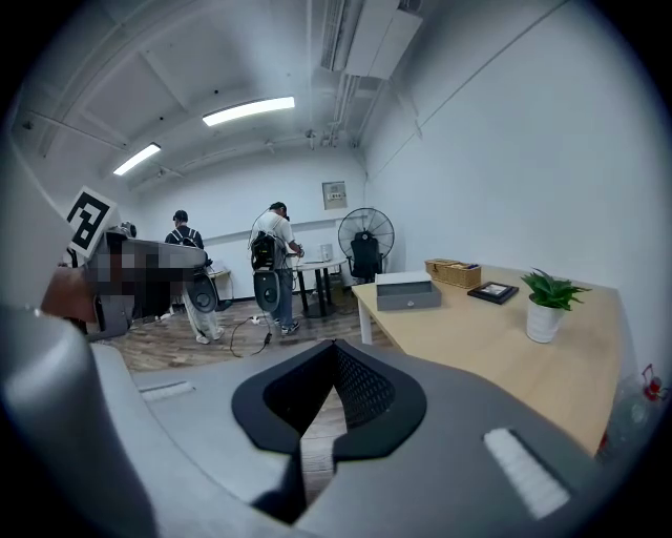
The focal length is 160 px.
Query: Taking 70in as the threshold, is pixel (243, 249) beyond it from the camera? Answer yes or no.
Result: Yes.
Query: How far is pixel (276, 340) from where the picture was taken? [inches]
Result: Around 63.9in.
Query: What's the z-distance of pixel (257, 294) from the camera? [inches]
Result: Around 62.3in.
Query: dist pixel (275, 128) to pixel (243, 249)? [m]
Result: Around 2.389m.
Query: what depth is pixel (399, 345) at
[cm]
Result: Around 35.4cm.
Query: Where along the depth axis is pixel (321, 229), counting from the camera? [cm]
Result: Around 308.4cm.
